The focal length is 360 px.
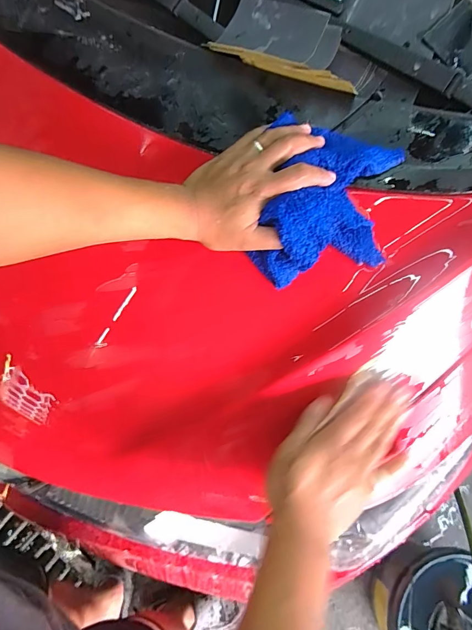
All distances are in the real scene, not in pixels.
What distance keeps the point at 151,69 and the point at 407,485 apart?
622mm

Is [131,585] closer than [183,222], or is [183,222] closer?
[183,222]

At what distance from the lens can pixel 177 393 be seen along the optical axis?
0.42m

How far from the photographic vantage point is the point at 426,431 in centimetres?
39.5

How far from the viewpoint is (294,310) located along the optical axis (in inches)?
15.65

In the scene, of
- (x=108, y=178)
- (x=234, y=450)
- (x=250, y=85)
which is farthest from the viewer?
(x=250, y=85)

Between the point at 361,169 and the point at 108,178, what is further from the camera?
the point at 361,169

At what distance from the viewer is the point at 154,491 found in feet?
1.47

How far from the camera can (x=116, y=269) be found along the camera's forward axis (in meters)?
0.44

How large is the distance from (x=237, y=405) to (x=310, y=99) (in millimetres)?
377

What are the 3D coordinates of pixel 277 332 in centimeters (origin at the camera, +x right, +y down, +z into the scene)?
(4.8, 1.9, 40.2)

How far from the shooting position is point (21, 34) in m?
0.57

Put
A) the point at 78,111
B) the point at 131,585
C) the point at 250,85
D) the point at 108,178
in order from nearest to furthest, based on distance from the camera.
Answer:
the point at 108,178
the point at 250,85
the point at 78,111
the point at 131,585

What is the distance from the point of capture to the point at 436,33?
43.4 cm

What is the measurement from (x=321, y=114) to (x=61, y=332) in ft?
1.36

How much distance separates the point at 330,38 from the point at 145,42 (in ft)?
0.85

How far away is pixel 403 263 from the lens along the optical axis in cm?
37.9

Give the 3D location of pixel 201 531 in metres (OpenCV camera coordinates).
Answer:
(-0.047, 0.308, 0.530)

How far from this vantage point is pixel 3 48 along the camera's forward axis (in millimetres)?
576

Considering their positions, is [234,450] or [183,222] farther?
[234,450]

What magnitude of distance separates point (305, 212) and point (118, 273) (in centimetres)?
23.5

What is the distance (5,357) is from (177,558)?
1.226ft

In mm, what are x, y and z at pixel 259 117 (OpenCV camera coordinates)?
(29, -242, 426)
